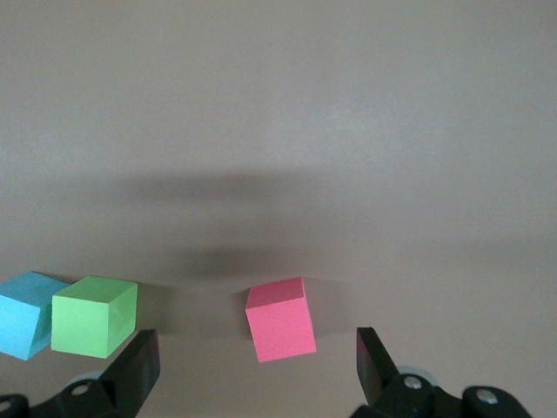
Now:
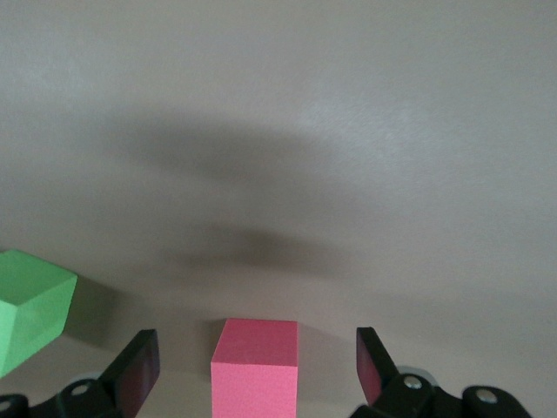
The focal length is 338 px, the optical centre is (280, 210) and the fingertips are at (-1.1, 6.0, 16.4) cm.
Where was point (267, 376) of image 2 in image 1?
[285, 309]
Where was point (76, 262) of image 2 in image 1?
[134, 275]
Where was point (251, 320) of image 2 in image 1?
[268, 283]
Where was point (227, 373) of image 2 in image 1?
[258, 314]
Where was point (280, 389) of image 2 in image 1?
[296, 315]
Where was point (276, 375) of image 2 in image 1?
[291, 306]
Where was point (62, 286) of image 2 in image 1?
[129, 290]
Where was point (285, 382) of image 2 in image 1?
[298, 310]
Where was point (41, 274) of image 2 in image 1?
[114, 285]
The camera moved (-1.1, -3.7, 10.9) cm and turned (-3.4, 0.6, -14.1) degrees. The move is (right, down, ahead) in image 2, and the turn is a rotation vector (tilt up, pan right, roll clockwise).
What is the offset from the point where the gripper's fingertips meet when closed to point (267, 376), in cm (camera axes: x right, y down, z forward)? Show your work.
Same point in image 1: (285, 309)
Lens distortion: small
Without the rotation = (285, 309) rotated by (3.4, -0.6, 14.1) degrees = (260, 286)
Parallax in y = 286 - 376 = -90 px
Pixels from centre = 286 - 210 = 76 px
Depth = (focal length * move down - pixels from centre * move ahead) / parallax = (338 * (-3.7) - 76 * 10.9) / (-90) = (-1250.6 - 828.4) / (-90) = -2079 / (-90) = 23.1 cm
Right of the camera: about -0.9 cm
Down from the camera: about 11.5 cm
From the fingertips = (right, down, depth) - fingertips = (-0.9, 11.5, 23.1) - (-1.1, 6.0, 16.4) = (0.2, 5.5, 6.7) cm
If I closed now, would that point be between the fingertips? no
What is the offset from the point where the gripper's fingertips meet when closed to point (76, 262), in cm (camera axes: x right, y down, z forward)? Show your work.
Same point in image 1: (134, 275)
Lens distortion: small
Without the rotation = (134, 275) rotated by (3.4, -0.6, 14.1) degrees = (122, 217)
Parallax in x = 122 - 76 = 46 px
Pixels from centre = 122 - 280 = -158 px
Depth = (focal length * move right - pixels from centre * move ahead) / parallax = (338 * (-1.1) - (-158) * 10.9) / 46 = (-371.8 - (-1722.2)) / 46 = 1350.4 / 46 = 29.4 cm
Right of the camera: about -18.0 cm
Down from the camera: about 4.6 cm
From the fingertips = (right, down, depth) - fingertips = (-18.0, 4.6, 29.4) - (-1.1, 6.0, 16.4) = (-16.9, -1.4, 13.0) cm
If I closed now, would that point be between the fingertips? no
